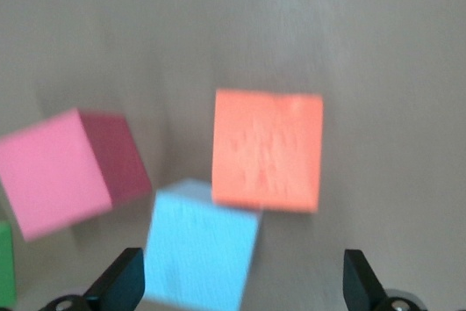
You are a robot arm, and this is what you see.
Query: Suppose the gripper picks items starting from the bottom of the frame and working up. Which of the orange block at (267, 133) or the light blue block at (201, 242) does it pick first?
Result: the light blue block
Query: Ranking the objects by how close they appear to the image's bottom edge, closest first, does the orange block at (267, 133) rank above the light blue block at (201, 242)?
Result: no
